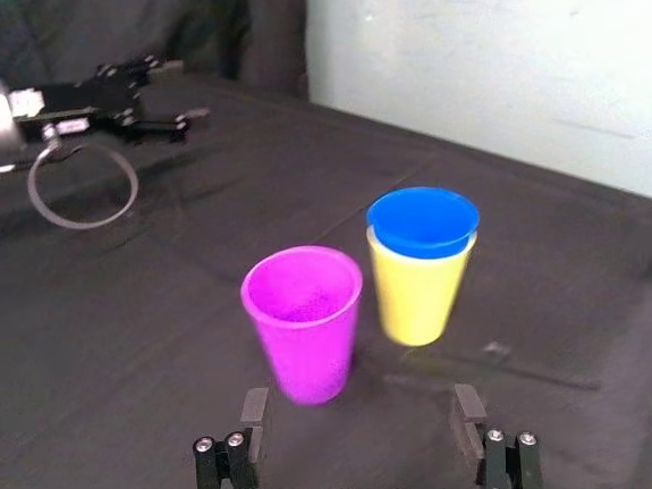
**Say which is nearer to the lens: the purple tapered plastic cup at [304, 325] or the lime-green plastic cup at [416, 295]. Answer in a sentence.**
Between the purple tapered plastic cup at [304, 325] and the lime-green plastic cup at [416, 295], the one more in the foreground is the purple tapered plastic cup.

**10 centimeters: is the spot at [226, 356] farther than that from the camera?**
yes

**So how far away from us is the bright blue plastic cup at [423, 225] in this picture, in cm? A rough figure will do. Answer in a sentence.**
In this image, the depth of the bright blue plastic cup at [423, 225] is roughly 30 centimeters.

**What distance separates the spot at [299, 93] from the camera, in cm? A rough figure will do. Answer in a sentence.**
Along the camera's viewing axis, the spot at [299, 93] is 89 centimeters out.

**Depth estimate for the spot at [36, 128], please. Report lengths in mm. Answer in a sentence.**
From where the picture was taken, the spot at [36, 128] is about 366 millimeters away.

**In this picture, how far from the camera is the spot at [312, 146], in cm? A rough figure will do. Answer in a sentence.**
The spot at [312, 146] sits 58 centimeters from the camera.

